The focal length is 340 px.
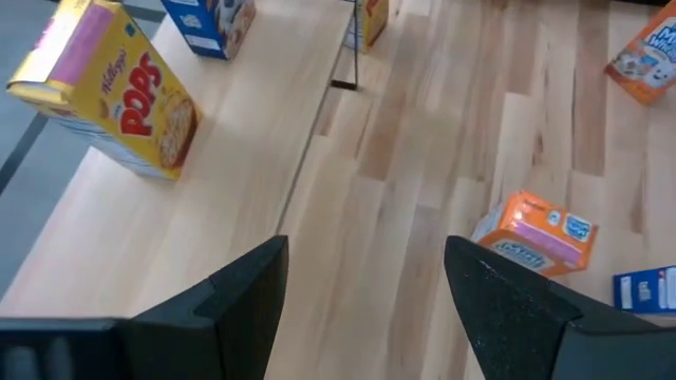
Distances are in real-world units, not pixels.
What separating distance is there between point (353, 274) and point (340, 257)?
0.026 meters

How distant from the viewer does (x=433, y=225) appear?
0.422 m

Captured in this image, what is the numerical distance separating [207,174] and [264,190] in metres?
0.054

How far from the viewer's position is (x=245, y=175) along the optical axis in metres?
0.297

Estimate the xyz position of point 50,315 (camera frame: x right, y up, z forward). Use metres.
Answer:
(-0.227, -0.096, 0.265)

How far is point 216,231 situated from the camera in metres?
0.281

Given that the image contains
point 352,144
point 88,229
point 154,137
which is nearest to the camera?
point 154,137

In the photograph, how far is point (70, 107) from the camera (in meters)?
0.192

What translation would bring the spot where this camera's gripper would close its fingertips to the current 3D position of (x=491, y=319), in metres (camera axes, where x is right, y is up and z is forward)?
(0.025, -0.011, -0.030)

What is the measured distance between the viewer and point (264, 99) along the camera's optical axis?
0.323 m

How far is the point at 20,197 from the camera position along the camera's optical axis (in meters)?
1.433

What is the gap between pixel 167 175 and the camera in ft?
0.936

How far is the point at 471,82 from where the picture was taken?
489 millimetres

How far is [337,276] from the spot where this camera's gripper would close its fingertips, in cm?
31.0

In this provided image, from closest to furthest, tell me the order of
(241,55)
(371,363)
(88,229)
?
1. (88,229)
2. (241,55)
3. (371,363)

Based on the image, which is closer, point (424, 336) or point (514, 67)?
point (424, 336)

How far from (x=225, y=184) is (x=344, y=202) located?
17.9cm

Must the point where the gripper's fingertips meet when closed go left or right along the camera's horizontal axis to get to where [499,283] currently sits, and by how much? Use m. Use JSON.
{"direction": "right", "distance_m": 0.026}

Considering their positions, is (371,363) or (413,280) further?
(413,280)

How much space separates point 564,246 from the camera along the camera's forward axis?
283 millimetres

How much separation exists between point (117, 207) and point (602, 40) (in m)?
0.660

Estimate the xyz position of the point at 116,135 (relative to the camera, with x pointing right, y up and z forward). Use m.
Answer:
(-0.148, 0.038, 0.225)

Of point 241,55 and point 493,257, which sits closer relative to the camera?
point 493,257

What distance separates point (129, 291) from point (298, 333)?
188 mm

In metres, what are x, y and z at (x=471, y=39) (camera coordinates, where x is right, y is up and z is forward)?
(0.199, 0.232, 0.515)

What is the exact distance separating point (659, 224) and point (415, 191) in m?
0.290

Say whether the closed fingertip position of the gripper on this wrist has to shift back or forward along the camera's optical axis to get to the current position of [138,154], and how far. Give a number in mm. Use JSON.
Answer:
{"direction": "forward", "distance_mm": 140}
